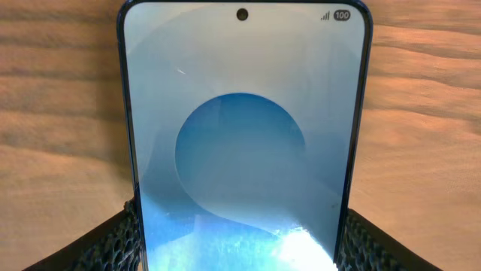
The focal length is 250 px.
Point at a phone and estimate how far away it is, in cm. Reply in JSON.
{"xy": [244, 71], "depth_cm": 7.7}
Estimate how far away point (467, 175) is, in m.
0.13
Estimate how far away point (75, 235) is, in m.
0.12
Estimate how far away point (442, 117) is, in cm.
12.0
